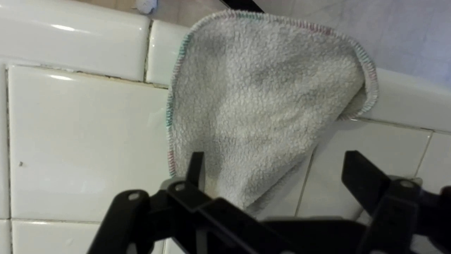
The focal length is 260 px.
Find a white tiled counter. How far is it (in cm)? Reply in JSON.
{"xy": [84, 148], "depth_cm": 18.2}
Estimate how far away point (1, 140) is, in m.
0.171
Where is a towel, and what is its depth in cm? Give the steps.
Location: (267, 95)
Endpoints: (174, 67), (321, 135)
Size in pixels = √((321 - 174)² + (135 - 67)²) = 162 px
Actual size ≈ 11.2 cm
Distance from the camera = focal length × actual size / size in pixels = 260 × 11.2 / 162 = 18.0 cm
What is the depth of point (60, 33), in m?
0.160
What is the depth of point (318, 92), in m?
0.178
